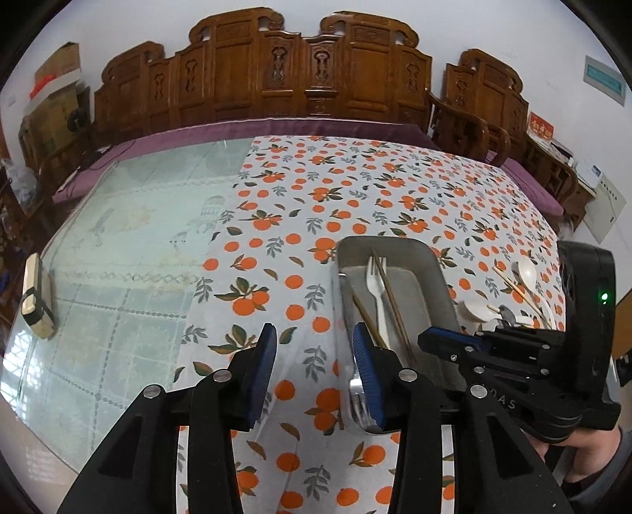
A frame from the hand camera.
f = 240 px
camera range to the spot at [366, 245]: 28.5 centimeters
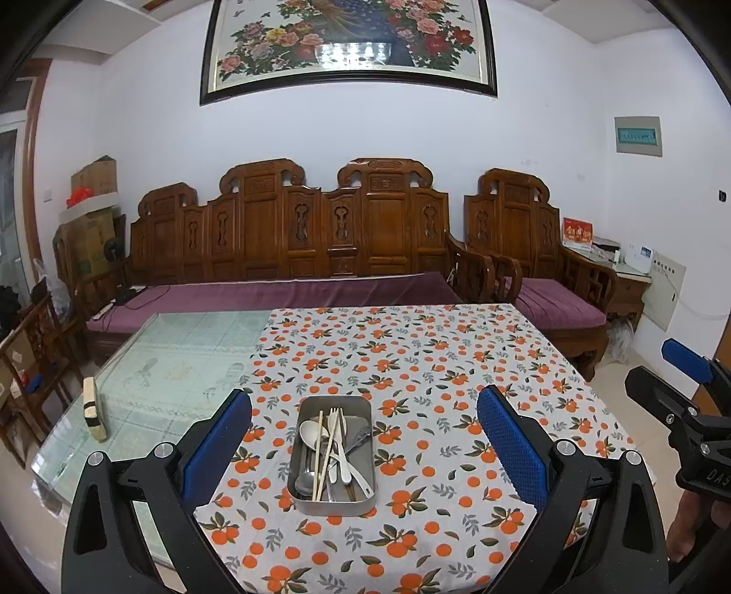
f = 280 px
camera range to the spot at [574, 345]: 106.3 centimeters
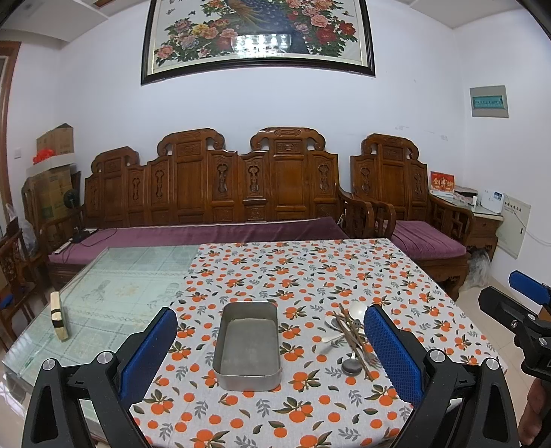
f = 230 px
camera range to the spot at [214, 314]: 54.6 centimeters
